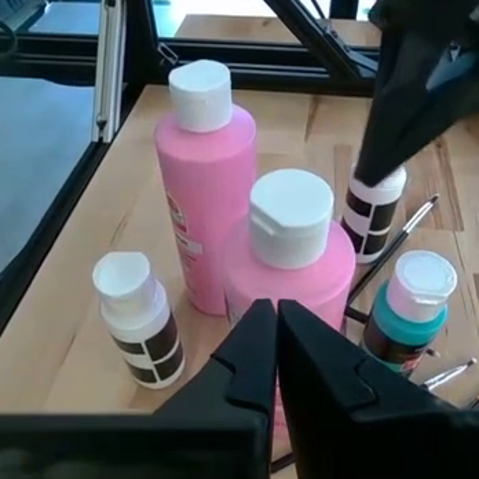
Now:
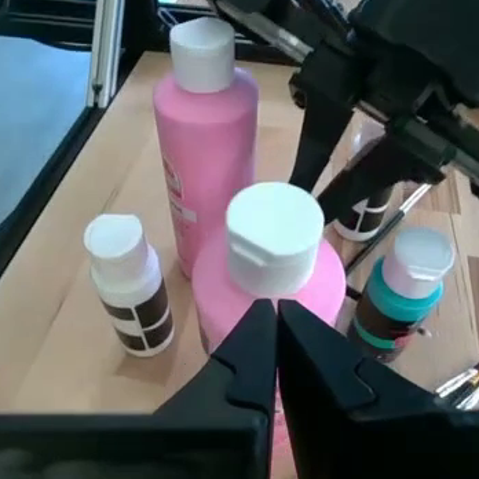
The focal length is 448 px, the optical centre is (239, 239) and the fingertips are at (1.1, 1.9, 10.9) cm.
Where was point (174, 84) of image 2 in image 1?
[174, 125]
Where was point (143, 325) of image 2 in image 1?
[154, 358]
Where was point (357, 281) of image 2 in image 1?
[363, 303]
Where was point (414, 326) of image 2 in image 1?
[423, 349]
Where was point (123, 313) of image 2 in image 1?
[133, 347]
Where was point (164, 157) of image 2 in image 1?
[168, 194]
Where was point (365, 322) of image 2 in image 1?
[372, 347]
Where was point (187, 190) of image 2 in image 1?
[192, 224]
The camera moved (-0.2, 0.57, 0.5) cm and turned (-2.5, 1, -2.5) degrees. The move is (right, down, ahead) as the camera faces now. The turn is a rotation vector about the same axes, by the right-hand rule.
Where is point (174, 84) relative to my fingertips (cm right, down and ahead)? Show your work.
Match in image 1: (174, 125)
Lens distortion: small
With the camera's turn undone = (174, 125) rotated by (2.5, -1, 2.5) degrees = (171, 101)
Disparity in y = 101 − 84 = 17 px
Pixels from centre = 101 − 239 = -138 px
Depth = (focal length × move down − pixels from centre × move ahead) / disparity = (448 × 0.57 − (-138) × 0.5) / 17 = (255.36 − (-69)) / 17 = 324.36 / 17 = 19.1 cm
Right of the camera = (x − centre x) × depth / focal length = (174 − 239) × 19.1 / 448 = -2.8 cm
Down from the camera = (y − centre y) × depth / focal length = (84 − 239) × 19.1 / 448 = -6.6 cm
Offset = (right, down, depth) − fingertips = (-2.8, -6.6, 19.1) − (1.1, 1.9, 10.9) = (-3.9, -8.5, 8.2) cm
Is that point where the fingertips would close? no
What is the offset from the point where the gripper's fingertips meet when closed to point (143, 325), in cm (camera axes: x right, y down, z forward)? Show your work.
Match in image 1: (154, 358)
Lens distortion: small
With the camera's turn undone = (154, 358) rotated by (2.5, -1, 2.5) degrees = (142, 334)
Disparity in y = 334 − 325 = 9 px, too small to triangulate
Estimated depth ≈ 24.0 cm
Right of the camera = (x − centre x) × depth / focal length = (143 − 239) × 24.0 / 448 = -5.1 cm
Down from the camera = (y − centre y) × depth / focal length = (325 − 239) × 24.0 / 448 = 4.6 cm
Offset = (right, down, depth) − fingertips = (-5.1, 4.6, 24.0) − (1.1, 1.9, 10.9) = (-6.2, 2.7, 13.1) cm
Is that point where the fingertips would close? no
